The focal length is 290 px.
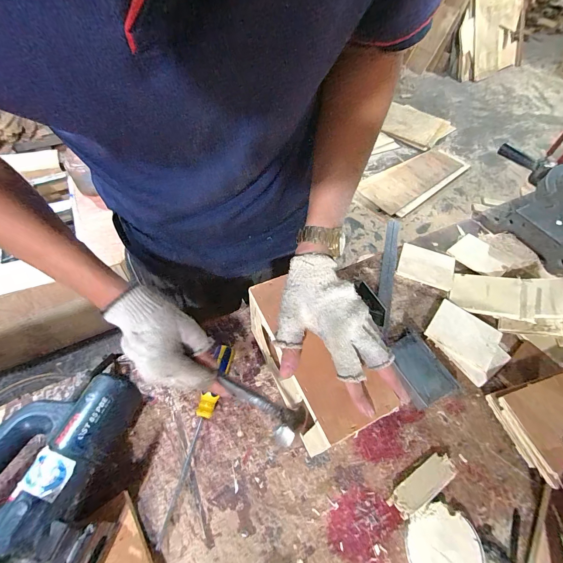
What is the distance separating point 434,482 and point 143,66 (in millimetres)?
503

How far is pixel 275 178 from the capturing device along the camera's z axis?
324 mm

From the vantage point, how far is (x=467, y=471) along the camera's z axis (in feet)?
1.237

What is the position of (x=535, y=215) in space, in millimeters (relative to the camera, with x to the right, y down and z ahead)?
(507, -132, 579)

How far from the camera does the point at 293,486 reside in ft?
1.196

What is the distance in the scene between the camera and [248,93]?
0.691 ft

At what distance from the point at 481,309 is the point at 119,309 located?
54.1 centimetres

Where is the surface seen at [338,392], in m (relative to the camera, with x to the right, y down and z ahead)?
(0.061, 0.119, 0.312)

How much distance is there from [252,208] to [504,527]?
48.2 centimetres

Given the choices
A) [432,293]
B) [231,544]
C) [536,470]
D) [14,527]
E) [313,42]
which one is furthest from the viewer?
[432,293]

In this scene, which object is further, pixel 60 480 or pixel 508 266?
pixel 508 266

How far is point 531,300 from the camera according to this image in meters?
0.473

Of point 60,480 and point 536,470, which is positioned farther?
point 536,470

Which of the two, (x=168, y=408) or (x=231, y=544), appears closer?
(x=231, y=544)

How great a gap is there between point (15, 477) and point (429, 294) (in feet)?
2.180

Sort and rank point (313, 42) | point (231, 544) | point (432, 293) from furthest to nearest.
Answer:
1. point (432, 293)
2. point (231, 544)
3. point (313, 42)

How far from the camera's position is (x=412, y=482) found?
1.190 ft

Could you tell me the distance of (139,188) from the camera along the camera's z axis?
0.333 m

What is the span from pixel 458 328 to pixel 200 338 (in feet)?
1.321

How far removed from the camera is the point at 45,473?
0.303m

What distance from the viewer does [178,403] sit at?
41.7cm

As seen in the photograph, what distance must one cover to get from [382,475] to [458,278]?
0.361 meters

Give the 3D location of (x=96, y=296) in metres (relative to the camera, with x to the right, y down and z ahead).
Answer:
(-0.222, 0.019, 0.348)
